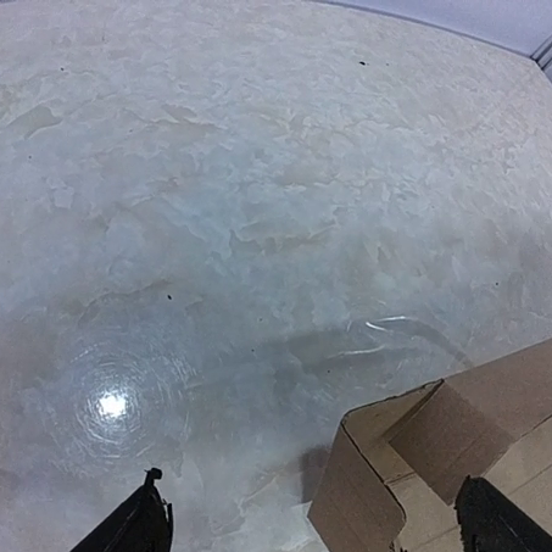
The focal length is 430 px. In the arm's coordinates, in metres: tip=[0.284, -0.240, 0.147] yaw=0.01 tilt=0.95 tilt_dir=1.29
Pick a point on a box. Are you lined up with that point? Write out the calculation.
Box: pixel (502, 421)
Where the gripper would land if it went straight down: (218, 491)
Gap right in the image ≈ 0.097 m
Gap up in the image ≈ 0.024 m
Image right, in the arm's axes = (cos(yaw), sin(yaw)) = (cos(0.01), sin(0.01)) = (1.000, 0.010)
Image up, in the arm's axes = (-sin(yaw), cos(yaw)) = (-0.010, 1.000)
Move = gap right × image right + gap up × image up = 0.097 × (1.000, 0.010) + 0.024 × (-0.010, 1.000) = (0.097, 0.025) m
New position = tip + move = (0.284, -0.240) + (0.097, 0.025) = (0.381, -0.215) m
Length of the move = √(0.097² + 0.025²) = 0.100 m
Lined up (within 0.02 m)? 0.100 ≥ 0.02, so no
